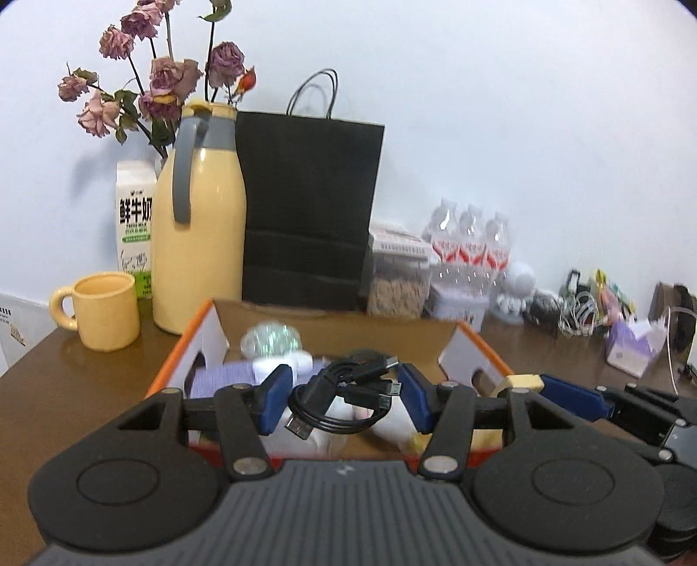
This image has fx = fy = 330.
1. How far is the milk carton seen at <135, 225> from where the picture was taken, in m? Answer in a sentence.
The milk carton seen at <135, 225> lies at roughly 0.437 m from the camera.
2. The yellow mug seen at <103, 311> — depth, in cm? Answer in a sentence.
The camera is separated from the yellow mug seen at <103, 311> by 31.3 cm.
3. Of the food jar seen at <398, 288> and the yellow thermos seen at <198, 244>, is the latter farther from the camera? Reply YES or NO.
NO
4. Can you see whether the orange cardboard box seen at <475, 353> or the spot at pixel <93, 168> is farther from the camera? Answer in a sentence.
Of the two, the orange cardboard box seen at <475, 353> and the spot at pixel <93, 168>, the farther is the spot at pixel <93, 168>.
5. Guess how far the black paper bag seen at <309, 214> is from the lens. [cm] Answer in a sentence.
In this image, the depth of the black paper bag seen at <309, 214> is roughly 51.4 cm.
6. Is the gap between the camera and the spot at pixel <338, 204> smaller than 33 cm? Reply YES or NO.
NO
